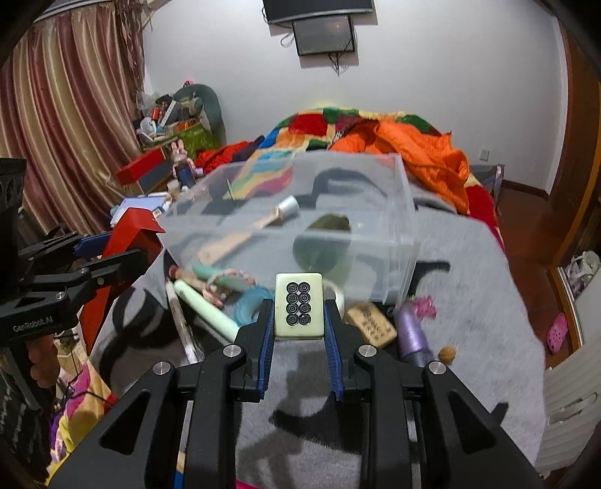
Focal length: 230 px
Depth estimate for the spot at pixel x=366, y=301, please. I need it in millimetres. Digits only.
188
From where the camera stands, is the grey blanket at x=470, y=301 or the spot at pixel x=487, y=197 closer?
grey blanket at x=470, y=301
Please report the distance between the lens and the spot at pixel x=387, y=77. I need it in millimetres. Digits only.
1196
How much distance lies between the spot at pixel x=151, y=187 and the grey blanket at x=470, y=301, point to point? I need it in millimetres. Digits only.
1393
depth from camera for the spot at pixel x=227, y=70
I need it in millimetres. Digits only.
1396
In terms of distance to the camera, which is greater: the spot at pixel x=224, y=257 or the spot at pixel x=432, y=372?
spot at pixel x=224, y=257
